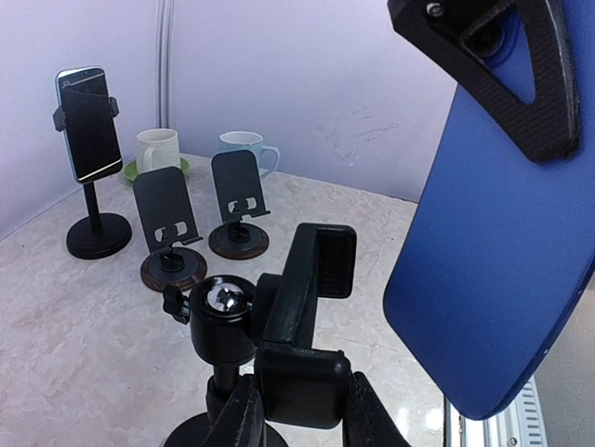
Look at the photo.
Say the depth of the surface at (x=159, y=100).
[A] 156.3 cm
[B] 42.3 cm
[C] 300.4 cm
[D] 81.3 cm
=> D
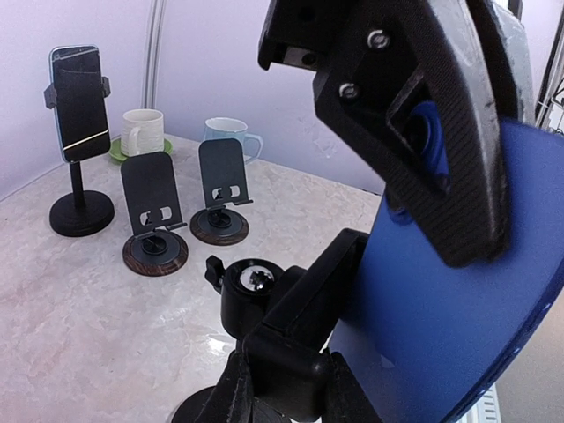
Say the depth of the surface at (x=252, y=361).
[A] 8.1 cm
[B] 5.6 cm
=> A
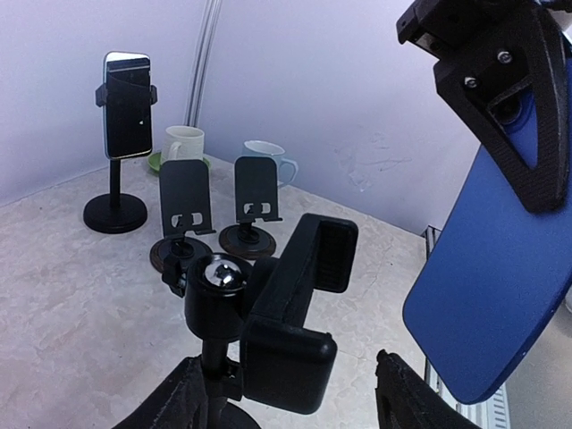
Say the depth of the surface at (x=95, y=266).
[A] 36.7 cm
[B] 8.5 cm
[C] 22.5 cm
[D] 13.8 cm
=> A
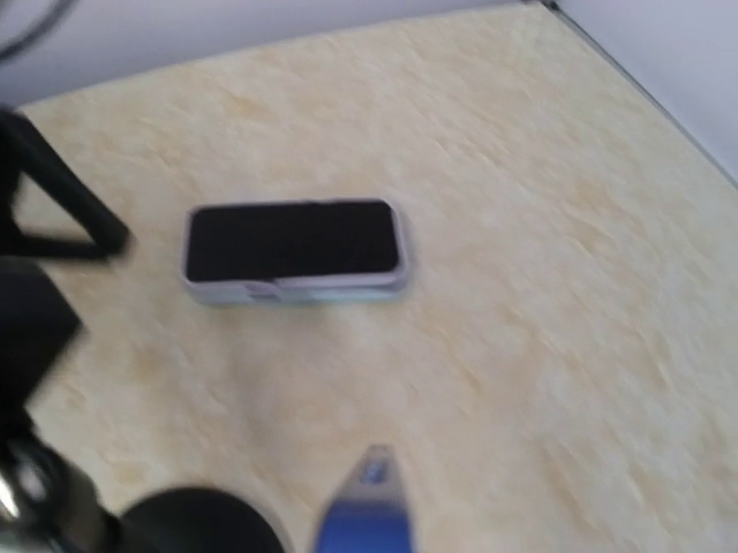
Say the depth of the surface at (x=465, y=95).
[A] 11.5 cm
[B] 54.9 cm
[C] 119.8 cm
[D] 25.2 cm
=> B
